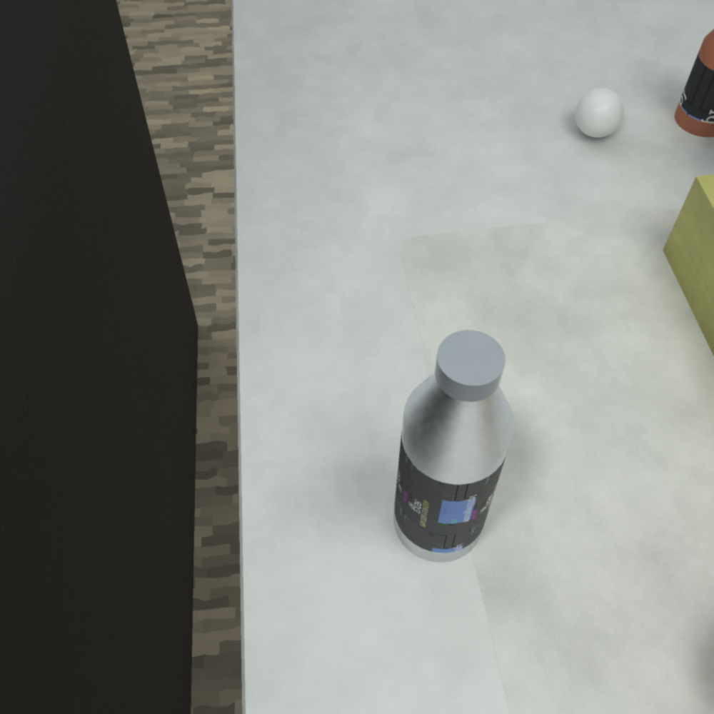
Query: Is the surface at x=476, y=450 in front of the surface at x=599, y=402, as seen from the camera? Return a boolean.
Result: True
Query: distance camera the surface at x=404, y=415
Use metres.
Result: Around 0.403m.
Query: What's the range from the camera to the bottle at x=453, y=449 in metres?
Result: Around 0.383m.
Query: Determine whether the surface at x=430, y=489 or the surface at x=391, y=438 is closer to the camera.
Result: The surface at x=430, y=489.
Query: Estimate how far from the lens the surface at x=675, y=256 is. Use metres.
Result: Around 0.612m.
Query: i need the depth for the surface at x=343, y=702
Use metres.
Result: Around 0.440m.
